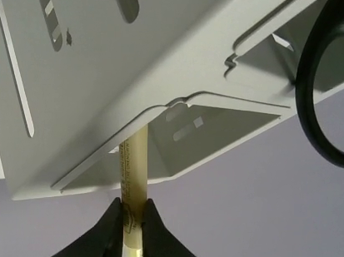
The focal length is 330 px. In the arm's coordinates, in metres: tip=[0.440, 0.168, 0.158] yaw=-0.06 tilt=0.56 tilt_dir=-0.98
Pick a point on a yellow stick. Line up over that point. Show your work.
Yellow stick: pixel (133, 172)
Spot straight below the gripper: (122, 172)
Offset right in the image ≈ 0.004 m
Offset up in the image ≈ 0.027 m
Image right, in the arm's axes = (cos(yaw), sin(yaw)) = (cos(-0.06), sin(-0.06)) = (0.998, -0.060)
Image up, in the arm's axes = (-sin(yaw), cos(yaw)) = (0.060, 0.998)
Move = offset right × image right + offset up × image up = 0.004 × (0.998, -0.060) + 0.027 × (0.060, 0.998) = (0.006, 0.027) m
Target = tip + move = (0.440, 0.168) + (0.006, 0.027) = (0.446, 0.195) m
Distance to move = √(0.006² + 0.027²) = 0.028 m
Lined up before the move (within 0.02 m)? 0.028 ≥ 0.02, so no
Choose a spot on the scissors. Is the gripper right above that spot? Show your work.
Scissors: pixel (307, 96)
Spot straight below the gripper: (122, 172)
Offset right in the image ≈ 0.065 m
Offset up in the image ≈ 0.052 m
Image right, in the arm's axes = (cos(yaw), sin(yaw)) = (cos(-0.06), sin(-0.06)) = (0.998, -0.060)
Image up, in the arm's axes = (-sin(yaw), cos(yaw)) = (0.060, 0.998)
Move = offset right × image right + offset up × image up = 0.065 × (0.998, -0.060) + 0.052 × (0.060, 0.998) = (0.068, 0.048) m
Target = tip + move = (0.440, 0.168) + (0.068, 0.048) = (0.508, 0.216) m
Distance to move = √(0.068² + 0.048²) = 0.083 m
Lined up (within 0.02 m)? 0.083 ≥ 0.02, so no
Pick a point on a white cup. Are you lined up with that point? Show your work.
White cup: pixel (72, 65)
Spot straight below the gripper: (122, 172)
Offset right in the image ≈ -0.004 m
Offset up in the image ≈ 0.060 m
Image right, in the arm's axes = (cos(yaw), sin(yaw)) = (cos(-0.06), sin(-0.06)) = (0.998, -0.060)
Image up, in the arm's axes = (-sin(yaw), cos(yaw)) = (0.060, 0.998)
Move = offset right × image right + offset up × image up = -0.004 × (0.998, -0.060) + 0.060 × (0.060, 0.998) = (0.000, 0.060) m
Target = tip + move = (0.440, 0.168) + (0.000, 0.060) = (0.440, 0.228) m
Distance to move = √(0.000² + 0.060²) = 0.060 m
Lined up (within 0.02 m)? 0.060 ≥ 0.02, so no
